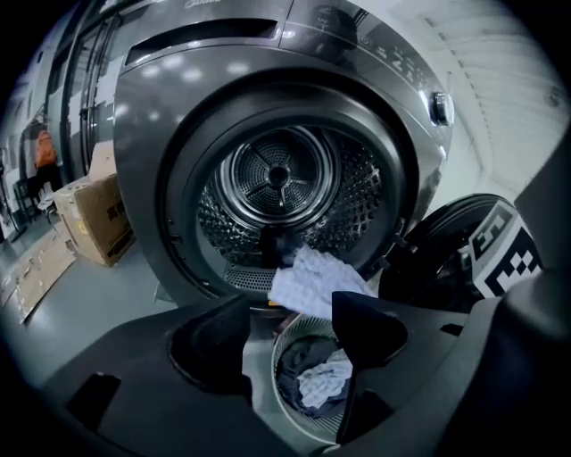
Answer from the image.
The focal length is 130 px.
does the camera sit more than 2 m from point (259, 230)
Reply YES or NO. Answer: NO
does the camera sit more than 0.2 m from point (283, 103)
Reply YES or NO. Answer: NO
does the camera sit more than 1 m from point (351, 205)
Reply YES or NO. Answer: NO
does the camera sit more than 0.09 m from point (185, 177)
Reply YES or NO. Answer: YES
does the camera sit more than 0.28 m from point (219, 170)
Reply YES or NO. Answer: YES
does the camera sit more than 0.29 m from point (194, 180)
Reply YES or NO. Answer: NO
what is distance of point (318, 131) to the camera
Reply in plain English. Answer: The depth of point (318, 131) is 0.486 m.
